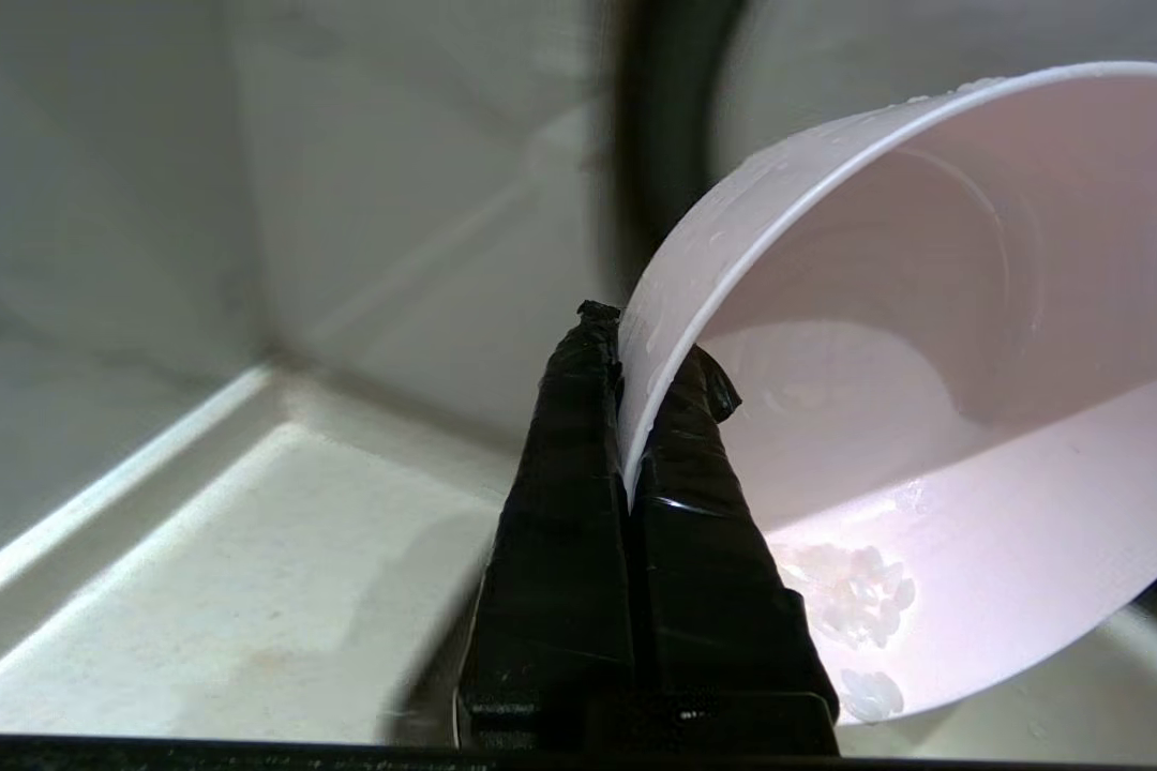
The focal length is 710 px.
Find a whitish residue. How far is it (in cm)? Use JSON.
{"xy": [854, 587], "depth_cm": 16.6}
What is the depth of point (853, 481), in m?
0.174
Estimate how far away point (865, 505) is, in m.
0.174
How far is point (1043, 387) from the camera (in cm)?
15.7
